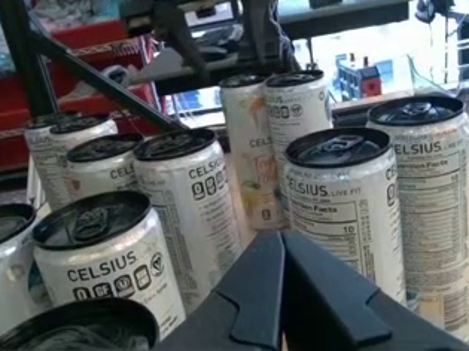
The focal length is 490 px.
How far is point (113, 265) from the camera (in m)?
0.203
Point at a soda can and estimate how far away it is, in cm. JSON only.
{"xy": [341, 159], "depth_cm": 23.3}
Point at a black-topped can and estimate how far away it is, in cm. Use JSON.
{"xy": [103, 261], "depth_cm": 20.0}
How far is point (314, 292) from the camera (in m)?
0.075
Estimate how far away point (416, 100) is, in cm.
29.5
